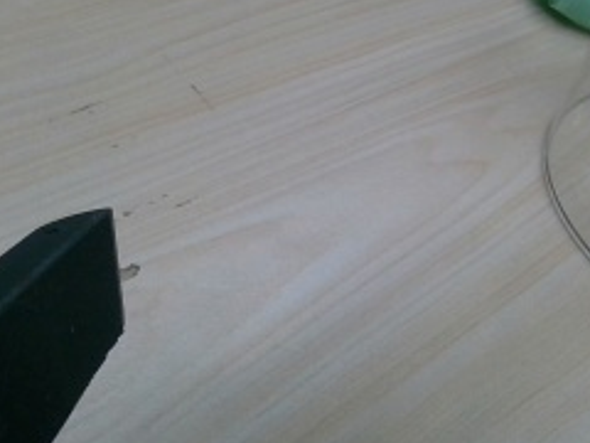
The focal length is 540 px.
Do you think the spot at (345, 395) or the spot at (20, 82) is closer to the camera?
The spot at (345, 395) is nearer the lens.
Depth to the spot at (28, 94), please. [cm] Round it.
Roughly 22 cm.
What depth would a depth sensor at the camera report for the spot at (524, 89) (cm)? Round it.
That's 24 cm.
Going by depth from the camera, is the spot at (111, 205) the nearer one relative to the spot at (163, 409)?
no
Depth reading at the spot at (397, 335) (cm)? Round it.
It's about 17 cm away.
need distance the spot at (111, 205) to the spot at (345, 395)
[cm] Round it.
roughly 10 cm
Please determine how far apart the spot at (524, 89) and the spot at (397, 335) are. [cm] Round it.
Roughly 14 cm in a straight line.
